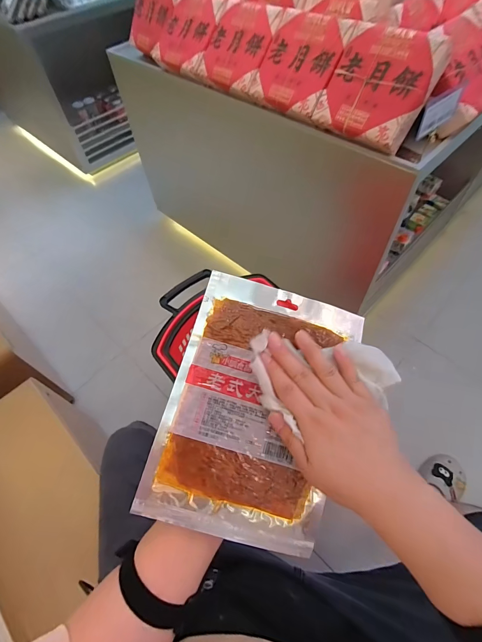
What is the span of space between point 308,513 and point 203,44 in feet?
3.551

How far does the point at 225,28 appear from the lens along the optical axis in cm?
80.0

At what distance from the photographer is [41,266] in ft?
4.605

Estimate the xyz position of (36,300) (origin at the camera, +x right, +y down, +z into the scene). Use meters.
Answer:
(-0.869, -0.087, 1.365)

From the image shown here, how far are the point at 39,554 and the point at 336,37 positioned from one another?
1.227 metres

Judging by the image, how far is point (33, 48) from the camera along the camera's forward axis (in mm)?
1352

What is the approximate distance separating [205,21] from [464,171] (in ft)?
3.464

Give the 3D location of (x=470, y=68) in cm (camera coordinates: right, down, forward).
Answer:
(46.9, -51.5, 65.5)

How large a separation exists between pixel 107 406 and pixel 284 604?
0.939 meters

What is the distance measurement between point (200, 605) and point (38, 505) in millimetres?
489

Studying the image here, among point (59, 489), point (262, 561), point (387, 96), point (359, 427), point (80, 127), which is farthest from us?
point (80, 127)

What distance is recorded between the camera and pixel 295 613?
41.7 cm

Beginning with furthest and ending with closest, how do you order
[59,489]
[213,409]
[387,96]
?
[59,489], [387,96], [213,409]

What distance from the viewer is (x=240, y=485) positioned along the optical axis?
310mm

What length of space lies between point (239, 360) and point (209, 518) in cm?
15.3

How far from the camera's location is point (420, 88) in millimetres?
594

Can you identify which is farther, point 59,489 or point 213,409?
point 59,489

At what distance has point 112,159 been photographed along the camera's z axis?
1763 mm

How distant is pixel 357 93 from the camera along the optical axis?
25.29 inches

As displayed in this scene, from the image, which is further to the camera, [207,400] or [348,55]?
[348,55]

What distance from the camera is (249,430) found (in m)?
0.323

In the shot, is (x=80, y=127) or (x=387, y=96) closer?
(x=387, y=96)

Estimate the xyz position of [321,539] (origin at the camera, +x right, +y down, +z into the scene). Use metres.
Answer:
(0.216, 0.584, 0.857)
